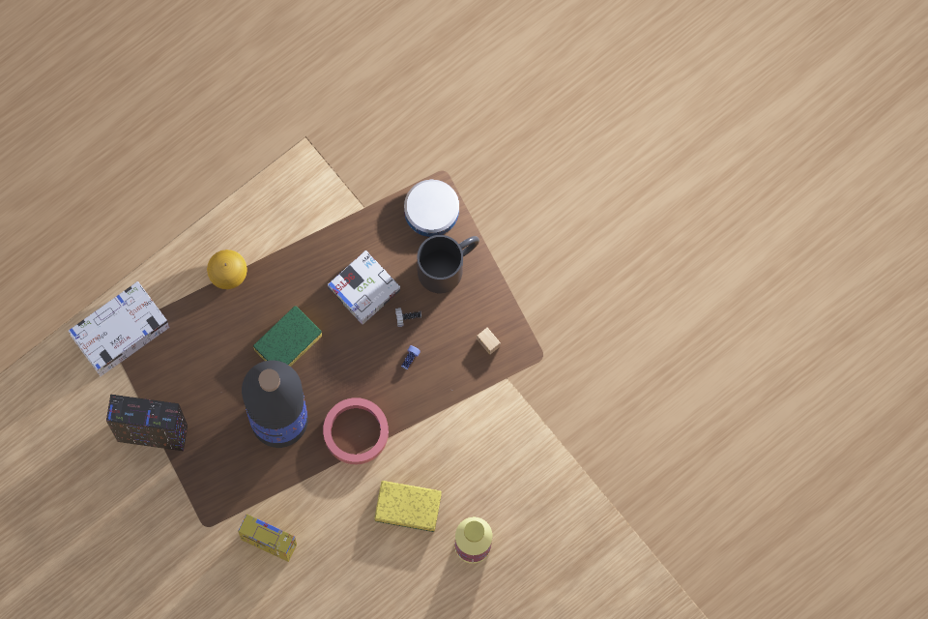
> Okay, and how long is the box near 119,329?
About 0.13 metres
> Okay, and how long is the sponge near 408,506?
About 0.09 metres
> Would the sponge near 408,506 make it through a 0.08 metres-wide passage?
Yes
> Jaw opening for the box near 119,329?
About 0.09 metres
